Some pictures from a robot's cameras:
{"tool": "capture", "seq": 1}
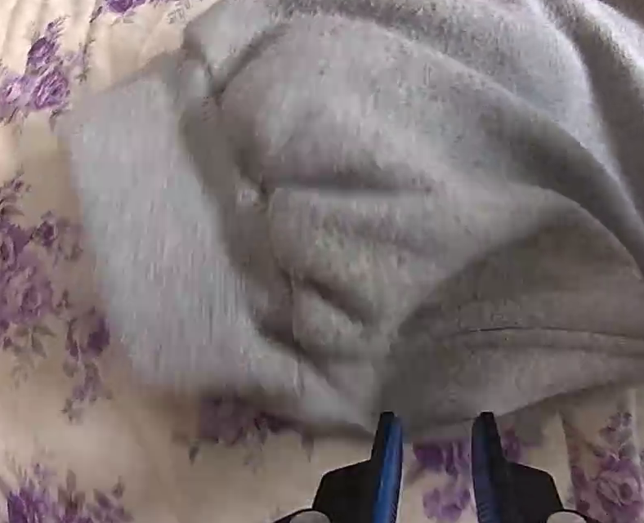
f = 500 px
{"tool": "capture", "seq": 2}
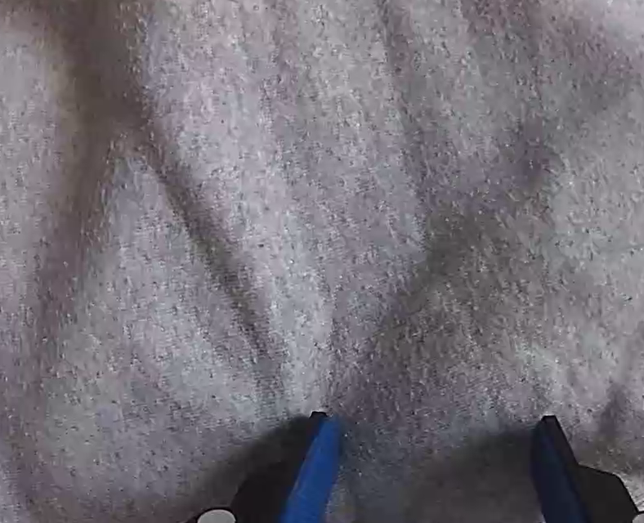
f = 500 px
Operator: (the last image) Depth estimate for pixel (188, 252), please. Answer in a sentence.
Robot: Measured from the camera, pixel (188, 252) is 0.109 m away.
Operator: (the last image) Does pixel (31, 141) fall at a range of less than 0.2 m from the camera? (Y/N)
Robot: Y.
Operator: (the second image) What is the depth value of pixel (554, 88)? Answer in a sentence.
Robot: Measured from the camera, pixel (554, 88) is 0.123 m away.
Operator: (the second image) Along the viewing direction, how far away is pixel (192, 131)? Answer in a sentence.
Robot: The estimated depth of pixel (192, 131) from the camera is 0.109 m.
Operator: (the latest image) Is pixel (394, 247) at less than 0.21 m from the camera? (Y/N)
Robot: Y.
